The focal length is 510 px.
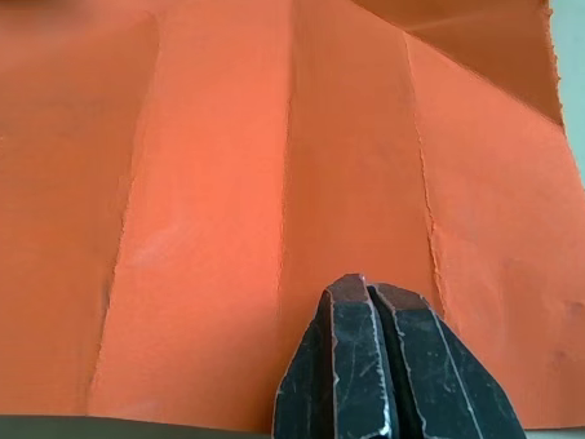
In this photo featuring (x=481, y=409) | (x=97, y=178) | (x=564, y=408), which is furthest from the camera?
(x=97, y=178)

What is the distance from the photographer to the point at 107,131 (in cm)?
12.4

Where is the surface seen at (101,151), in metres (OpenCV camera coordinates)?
(-0.043, -0.015, 0.120)

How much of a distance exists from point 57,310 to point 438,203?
0.08m

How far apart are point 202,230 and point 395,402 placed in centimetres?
6.2

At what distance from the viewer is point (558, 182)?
11.8 cm

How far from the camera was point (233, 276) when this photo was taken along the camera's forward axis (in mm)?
105

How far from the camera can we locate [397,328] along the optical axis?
71 mm

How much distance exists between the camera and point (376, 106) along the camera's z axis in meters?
0.13

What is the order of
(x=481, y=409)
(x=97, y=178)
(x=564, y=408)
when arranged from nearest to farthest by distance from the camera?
(x=481, y=409)
(x=564, y=408)
(x=97, y=178)

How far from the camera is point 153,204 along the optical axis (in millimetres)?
112

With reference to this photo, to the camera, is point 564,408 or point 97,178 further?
point 97,178

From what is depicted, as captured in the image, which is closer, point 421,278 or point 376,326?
point 376,326

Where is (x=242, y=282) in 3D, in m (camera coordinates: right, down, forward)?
(-0.010, 0.013, 0.105)

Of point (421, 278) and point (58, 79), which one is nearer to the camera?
point (421, 278)

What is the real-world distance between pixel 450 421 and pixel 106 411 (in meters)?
0.06

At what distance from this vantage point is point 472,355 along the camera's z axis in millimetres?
68

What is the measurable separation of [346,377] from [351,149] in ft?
0.24

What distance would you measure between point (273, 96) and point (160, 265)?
0.06 meters

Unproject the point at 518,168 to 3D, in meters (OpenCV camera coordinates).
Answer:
(0.055, -0.012, 0.119)

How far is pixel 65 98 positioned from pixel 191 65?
33 millimetres

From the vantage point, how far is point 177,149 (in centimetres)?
12.3

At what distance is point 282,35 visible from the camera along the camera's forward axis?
0.15 metres
